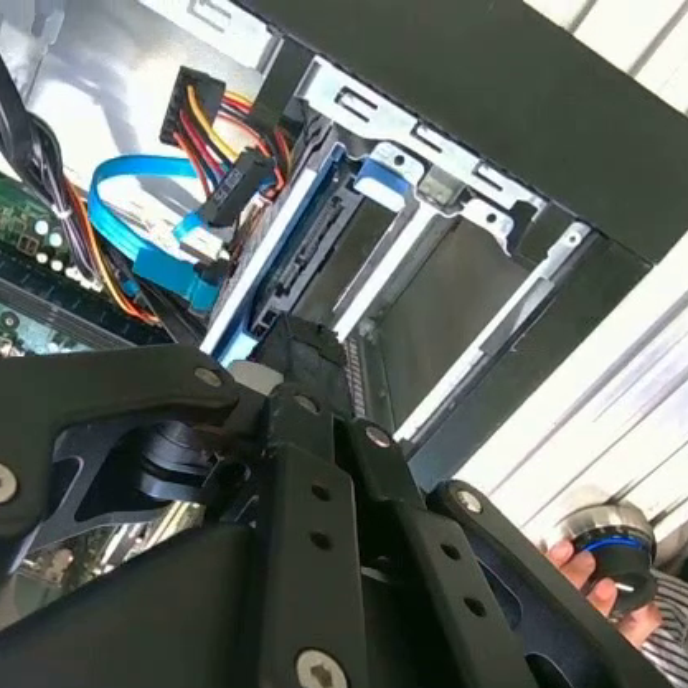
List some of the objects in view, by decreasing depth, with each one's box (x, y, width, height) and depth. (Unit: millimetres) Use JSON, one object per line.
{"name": "metal drive bracket", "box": [200, 124, 145, 231], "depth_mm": 227}
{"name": "metal drive bracket", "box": [333, 196, 182, 146], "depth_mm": 222}
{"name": "multicolored wire bundle", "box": [173, 86, 119, 112], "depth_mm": 211}
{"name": "metal drive bracket", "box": [394, 223, 197, 218], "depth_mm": 210}
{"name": "black power connector", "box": [158, 66, 68, 81], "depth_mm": 207}
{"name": "metal drive bracket", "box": [297, 58, 249, 153], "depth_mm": 184}
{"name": "black power connector", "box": [200, 148, 76, 80], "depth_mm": 181}

